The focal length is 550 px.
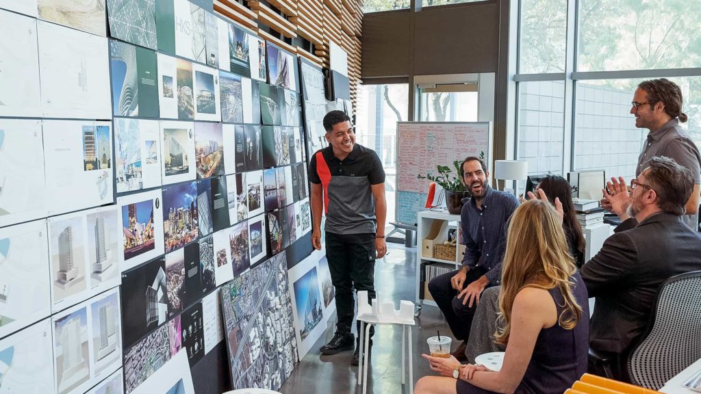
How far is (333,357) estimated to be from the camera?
14.5ft

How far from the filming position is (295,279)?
4.56 m

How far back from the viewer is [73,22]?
2057mm

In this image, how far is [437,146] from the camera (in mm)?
7688

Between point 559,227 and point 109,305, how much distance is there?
1.85 meters

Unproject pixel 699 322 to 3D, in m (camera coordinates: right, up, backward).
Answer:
(1.48, -0.53, -2.34)

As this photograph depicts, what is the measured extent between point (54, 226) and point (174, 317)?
3.31ft

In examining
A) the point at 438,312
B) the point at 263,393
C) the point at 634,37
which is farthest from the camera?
the point at 634,37

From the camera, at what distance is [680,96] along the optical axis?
3.45 m

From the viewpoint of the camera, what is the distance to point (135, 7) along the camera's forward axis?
8.05ft

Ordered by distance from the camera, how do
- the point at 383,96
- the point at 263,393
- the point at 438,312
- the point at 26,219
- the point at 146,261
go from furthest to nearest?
1. the point at 383,96
2. the point at 438,312
3. the point at 146,261
4. the point at 263,393
5. the point at 26,219

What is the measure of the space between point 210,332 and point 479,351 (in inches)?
68.6

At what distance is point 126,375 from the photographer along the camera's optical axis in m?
2.41

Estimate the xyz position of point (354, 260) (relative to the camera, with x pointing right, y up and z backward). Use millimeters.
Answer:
(36, -508, -4434)

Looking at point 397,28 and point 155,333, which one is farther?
point 397,28

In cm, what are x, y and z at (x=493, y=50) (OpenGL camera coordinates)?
(204, 208, -786)

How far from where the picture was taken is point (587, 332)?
85.7 inches

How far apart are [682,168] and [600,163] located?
224 inches

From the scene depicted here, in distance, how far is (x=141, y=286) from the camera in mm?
2510

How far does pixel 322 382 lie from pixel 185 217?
1.74 m

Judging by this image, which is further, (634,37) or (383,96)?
(383,96)

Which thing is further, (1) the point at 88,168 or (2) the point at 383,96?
(2) the point at 383,96

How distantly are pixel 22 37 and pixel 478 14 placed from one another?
7063 mm
